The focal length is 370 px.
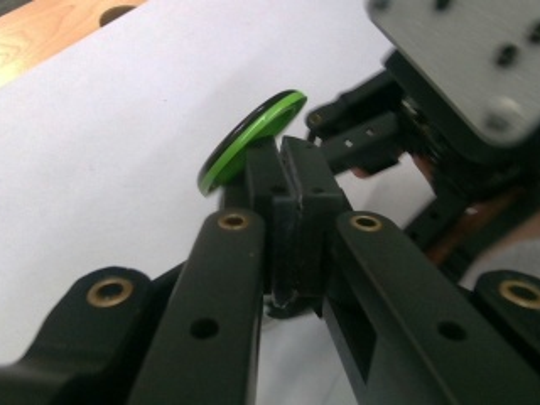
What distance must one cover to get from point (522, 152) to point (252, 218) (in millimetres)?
93

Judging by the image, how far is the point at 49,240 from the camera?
0.205 m

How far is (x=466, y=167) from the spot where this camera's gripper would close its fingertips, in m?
0.071

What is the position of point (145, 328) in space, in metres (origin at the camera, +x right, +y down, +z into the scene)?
(-0.021, 0.021, 0.061)

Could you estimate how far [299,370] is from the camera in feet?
0.629

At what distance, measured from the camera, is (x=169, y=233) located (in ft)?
0.715

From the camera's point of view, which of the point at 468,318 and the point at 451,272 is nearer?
the point at 468,318

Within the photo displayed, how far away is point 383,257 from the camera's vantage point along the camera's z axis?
0.071 meters

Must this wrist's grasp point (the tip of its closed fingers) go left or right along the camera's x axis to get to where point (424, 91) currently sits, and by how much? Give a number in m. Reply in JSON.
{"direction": "right", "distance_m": 0.044}

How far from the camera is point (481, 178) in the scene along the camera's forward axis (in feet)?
0.415

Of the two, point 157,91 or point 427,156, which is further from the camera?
point 157,91

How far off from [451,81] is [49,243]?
21.1 centimetres

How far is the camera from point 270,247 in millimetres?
90

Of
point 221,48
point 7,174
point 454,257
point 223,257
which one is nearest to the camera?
point 223,257

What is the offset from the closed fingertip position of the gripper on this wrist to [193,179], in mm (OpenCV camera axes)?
(-51, -10, 131)

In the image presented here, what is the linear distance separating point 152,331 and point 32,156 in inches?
8.59

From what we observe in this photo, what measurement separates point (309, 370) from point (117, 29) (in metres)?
0.293

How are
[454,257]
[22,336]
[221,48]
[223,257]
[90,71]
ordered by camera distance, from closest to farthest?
1. [223,257]
2. [454,257]
3. [22,336]
4. [90,71]
5. [221,48]

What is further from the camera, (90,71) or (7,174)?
(90,71)

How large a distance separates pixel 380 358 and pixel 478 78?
0.216 feet

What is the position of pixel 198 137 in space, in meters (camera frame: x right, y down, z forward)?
(-0.051, -0.046, 0.256)

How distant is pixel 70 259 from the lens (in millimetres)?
202

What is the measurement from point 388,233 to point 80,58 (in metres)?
0.287

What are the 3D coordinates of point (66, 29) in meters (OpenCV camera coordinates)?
(-0.181, -0.154, 0.317)

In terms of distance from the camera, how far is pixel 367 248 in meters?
0.073

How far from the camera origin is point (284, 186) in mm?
92

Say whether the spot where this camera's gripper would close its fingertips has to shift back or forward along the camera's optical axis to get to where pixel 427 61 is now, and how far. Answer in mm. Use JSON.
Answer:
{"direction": "back", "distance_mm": 18}
